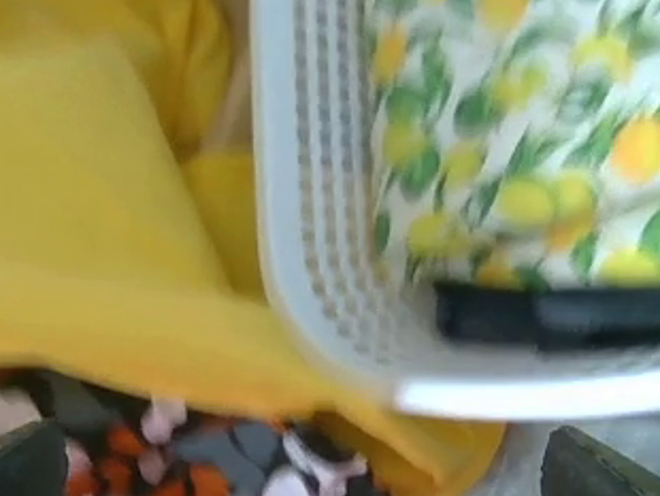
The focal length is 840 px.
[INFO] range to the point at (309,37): 38.8 cm
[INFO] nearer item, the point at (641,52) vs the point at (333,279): The point at (641,52)
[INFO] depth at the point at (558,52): 33.1 cm
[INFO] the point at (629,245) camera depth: 30.5 cm
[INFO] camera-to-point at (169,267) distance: 31.4 cm
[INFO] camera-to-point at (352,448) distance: 33.1 cm
